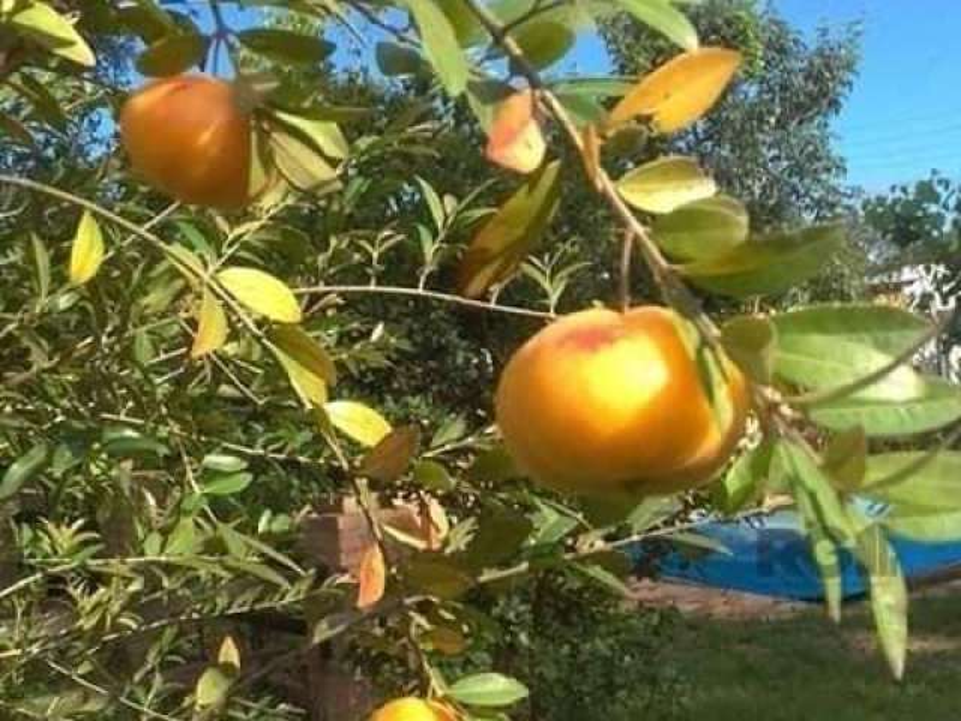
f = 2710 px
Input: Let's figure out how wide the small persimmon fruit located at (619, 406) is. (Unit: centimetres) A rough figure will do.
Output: 3 cm
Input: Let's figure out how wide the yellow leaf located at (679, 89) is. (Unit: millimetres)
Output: 9 mm
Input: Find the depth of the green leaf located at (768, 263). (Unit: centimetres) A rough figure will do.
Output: 36 cm
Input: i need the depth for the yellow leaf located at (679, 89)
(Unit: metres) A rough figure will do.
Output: 0.39 m
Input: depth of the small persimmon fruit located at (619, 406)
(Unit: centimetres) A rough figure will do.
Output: 34 cm
